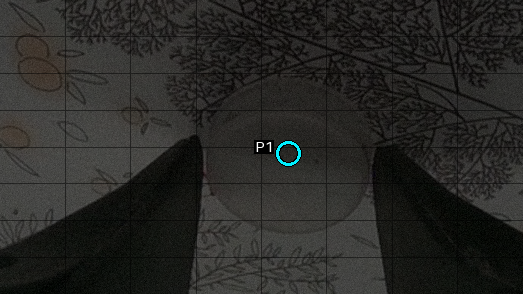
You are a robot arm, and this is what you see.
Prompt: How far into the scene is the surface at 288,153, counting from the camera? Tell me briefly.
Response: About 13.5 centimetres from the camera.

